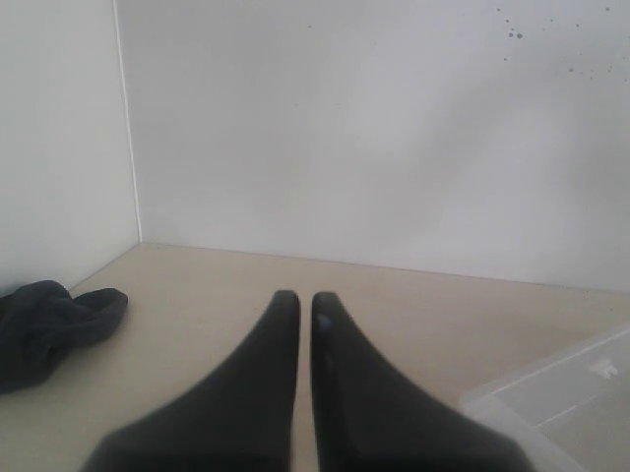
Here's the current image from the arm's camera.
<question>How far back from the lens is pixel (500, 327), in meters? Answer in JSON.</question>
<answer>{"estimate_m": 0.57}</answer>
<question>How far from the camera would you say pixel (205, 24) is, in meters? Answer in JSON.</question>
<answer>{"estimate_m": 0.66}</answer>
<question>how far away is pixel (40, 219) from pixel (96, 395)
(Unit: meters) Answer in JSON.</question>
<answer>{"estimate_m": 0.25}</answer>
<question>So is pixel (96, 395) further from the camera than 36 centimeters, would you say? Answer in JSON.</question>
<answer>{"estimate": true}</answer>
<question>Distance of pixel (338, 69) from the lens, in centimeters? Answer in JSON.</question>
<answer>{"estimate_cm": 63}</answer>
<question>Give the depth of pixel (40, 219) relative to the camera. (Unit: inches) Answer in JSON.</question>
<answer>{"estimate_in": 23}</answer>
